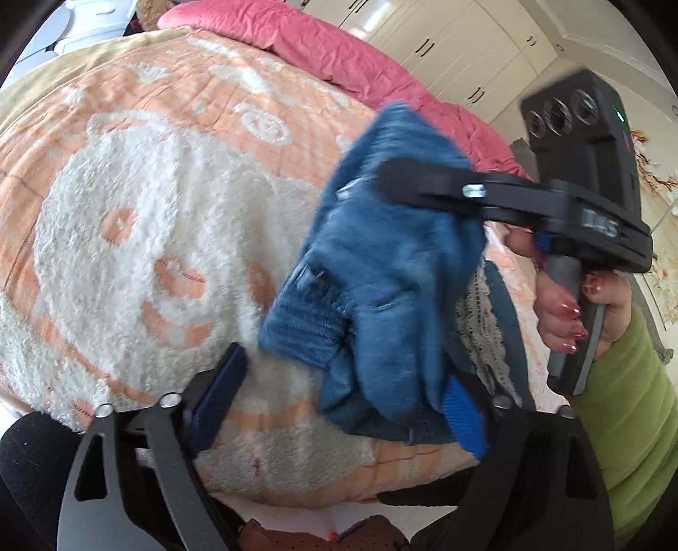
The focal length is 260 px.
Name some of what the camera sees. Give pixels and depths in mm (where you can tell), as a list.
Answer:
- green sleeve (623,424)
- pink duvet (339,64): 578 mm
- white lace hem (483,322)

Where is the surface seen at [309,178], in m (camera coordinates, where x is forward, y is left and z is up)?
(0.222, 0.025, 0.091)

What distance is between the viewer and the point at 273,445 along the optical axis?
99 mm

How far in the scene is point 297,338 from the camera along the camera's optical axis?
0.358 ft

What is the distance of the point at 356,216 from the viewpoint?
3.66 inches

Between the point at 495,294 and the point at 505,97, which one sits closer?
the point at 495,294

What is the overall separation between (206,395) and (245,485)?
5.7 centimetres

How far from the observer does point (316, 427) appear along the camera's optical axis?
114 mm

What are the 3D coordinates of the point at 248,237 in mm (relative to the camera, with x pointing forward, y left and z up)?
(141, 50, 24)

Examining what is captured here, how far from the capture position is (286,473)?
9.7 cm

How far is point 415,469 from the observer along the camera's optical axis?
0.470 ft

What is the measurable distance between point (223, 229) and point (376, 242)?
8.7cm

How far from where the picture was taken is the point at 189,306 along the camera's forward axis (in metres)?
0.103

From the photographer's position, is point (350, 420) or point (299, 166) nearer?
point (350, 420)

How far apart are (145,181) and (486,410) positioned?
194 mm

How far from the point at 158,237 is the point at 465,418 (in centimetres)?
15.4

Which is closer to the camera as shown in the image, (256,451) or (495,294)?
(256,451)

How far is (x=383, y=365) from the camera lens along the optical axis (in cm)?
9.3
